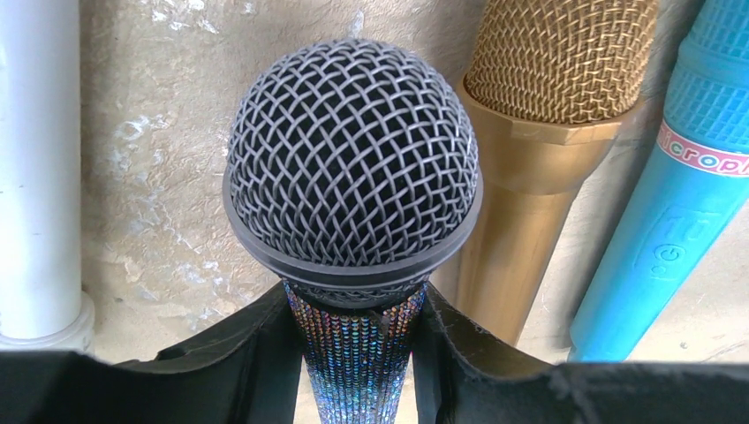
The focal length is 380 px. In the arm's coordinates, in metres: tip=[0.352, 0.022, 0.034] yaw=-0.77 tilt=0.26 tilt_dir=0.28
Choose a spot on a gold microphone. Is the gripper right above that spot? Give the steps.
Gold microphone: at (547, 90)
Going straight down, the gripper lands at: (359, 277)
Error right in the image ≈ 0.044 m
Error up in the image ≈ 0.079 m
Image right, in the arm's axes = (cos(yaw), sin(yaw)) = (cos(-0.77), sin(-0.77)) = (0.718, -0.696)
Image up, in the arm's axes = (-sin(yaw), cos(yaw)) = (0.696, 0.718)
Move = error right · image right + error up · image up = 0.044 · (0.718, -0.696) + 0.079 · (0.696, 0.718) = (0.087, 0.026) m
New position = tip + move = (0.352, 0.022) + (0.087, 0.026) = (0.439, 0.048) m
Length of the move = √(0.087² + 0.026²) = 0.091 m
Lined up (within 0.02 m)? 0.091 ≥ 0.02, so no
